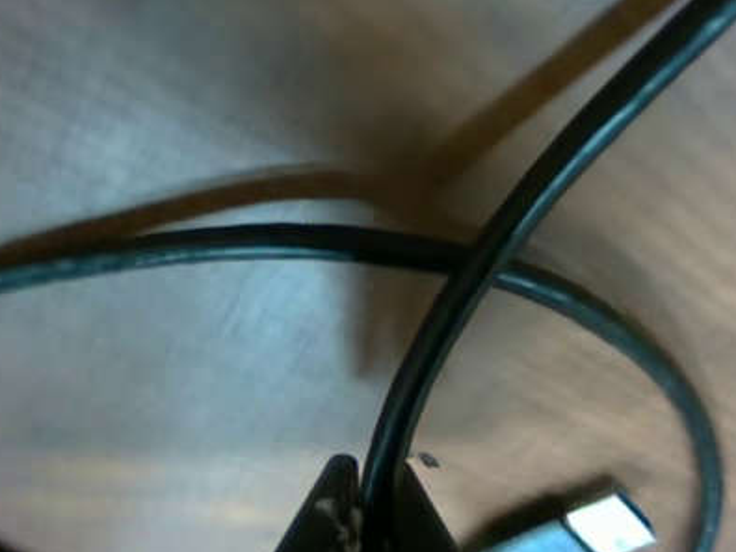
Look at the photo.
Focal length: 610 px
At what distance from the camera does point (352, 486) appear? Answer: approximately 3.2 inches
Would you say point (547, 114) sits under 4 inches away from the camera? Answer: yep
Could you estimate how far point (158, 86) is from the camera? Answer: approximately 2.8 inches
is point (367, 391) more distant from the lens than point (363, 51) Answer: yep
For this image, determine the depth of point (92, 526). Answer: approximately 5.7 inches
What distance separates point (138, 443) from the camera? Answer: approximately 4.7 inches
